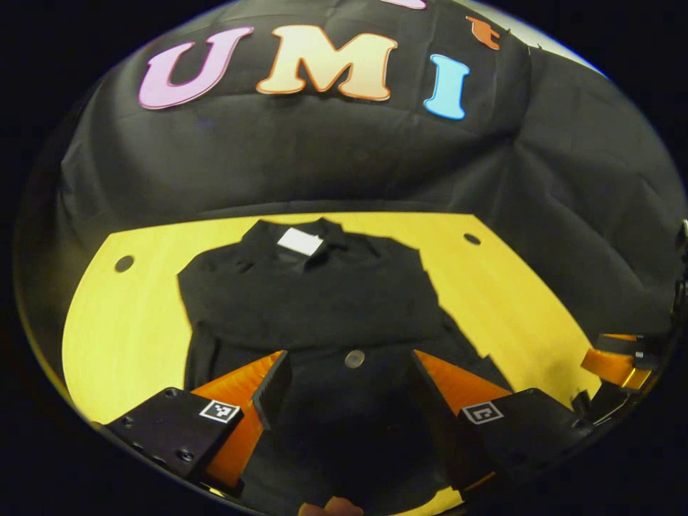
The spot at (332, 344) has a depth from the camera of 23.6 cm.
Out of the black collared garment near (313, 301) and the spot at (317, 380), the one further from the camera is the black collared garment near (313, 301).
Measured from the camera, the spot at (279, 208) is 61.6 cm away.
The spot at (295, 287) is at a depth of 30.2 cm.
